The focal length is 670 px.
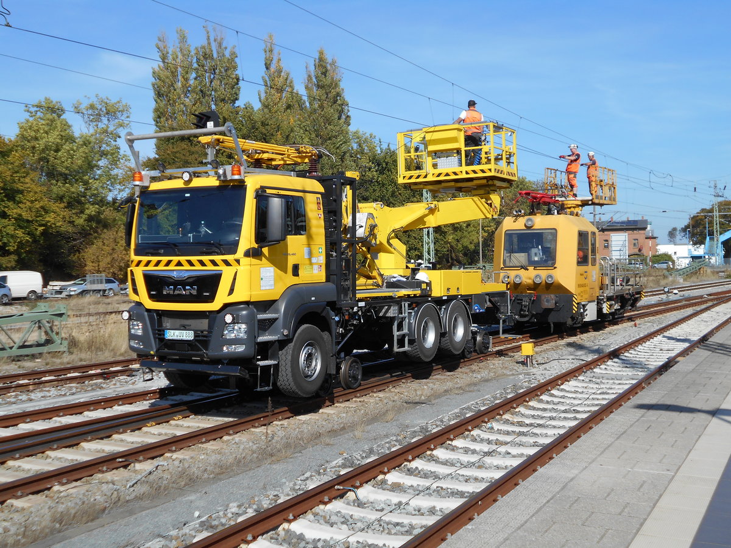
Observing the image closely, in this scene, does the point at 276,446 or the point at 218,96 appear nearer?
the point at 276,446

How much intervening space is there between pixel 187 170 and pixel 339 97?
150 feet

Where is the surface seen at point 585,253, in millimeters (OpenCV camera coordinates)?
(6006, -558, 18266)

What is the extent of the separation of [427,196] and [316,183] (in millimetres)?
19536

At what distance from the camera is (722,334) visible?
18.9m

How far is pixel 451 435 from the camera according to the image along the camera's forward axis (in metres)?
7.82

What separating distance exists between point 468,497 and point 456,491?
0.18m

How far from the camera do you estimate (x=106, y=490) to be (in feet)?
20.2

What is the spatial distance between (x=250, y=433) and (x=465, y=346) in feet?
22.0

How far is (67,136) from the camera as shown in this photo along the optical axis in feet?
166

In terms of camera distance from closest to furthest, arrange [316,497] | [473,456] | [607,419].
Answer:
[316,497] → [473,456] → [607,419]

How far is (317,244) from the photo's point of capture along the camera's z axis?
962cm

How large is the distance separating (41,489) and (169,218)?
3.80 meters

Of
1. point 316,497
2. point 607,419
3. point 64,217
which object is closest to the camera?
point 316,497

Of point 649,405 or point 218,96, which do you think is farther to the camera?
point 218,96

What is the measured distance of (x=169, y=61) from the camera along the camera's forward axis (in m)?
50.9

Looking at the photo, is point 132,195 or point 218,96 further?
point 218,96

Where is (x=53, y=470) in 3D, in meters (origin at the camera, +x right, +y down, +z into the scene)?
(-3.00, 1.90, 6.43)

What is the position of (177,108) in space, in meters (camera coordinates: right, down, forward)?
(-13.84, -12.23, 49.19)

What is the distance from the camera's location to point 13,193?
39.4 m

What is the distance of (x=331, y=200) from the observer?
10062 millimetres

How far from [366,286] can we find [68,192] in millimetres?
44626

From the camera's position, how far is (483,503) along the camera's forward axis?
5.49m
